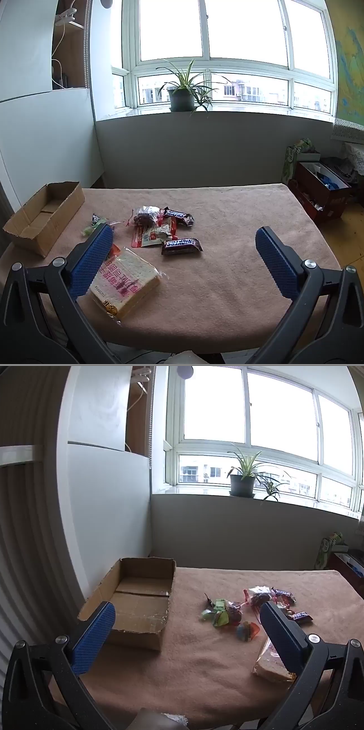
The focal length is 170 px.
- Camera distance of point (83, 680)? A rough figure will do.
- 19 centimeters
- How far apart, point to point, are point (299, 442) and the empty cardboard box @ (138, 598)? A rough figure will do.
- 202 centimeters
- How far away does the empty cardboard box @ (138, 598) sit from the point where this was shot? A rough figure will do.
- 41 centimeters
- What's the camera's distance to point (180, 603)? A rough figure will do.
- 41 centimeters
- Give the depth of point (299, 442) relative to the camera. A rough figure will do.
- 125 centimeters
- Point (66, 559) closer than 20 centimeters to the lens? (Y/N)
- N
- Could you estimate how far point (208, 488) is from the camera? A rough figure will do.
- 145 centimeters
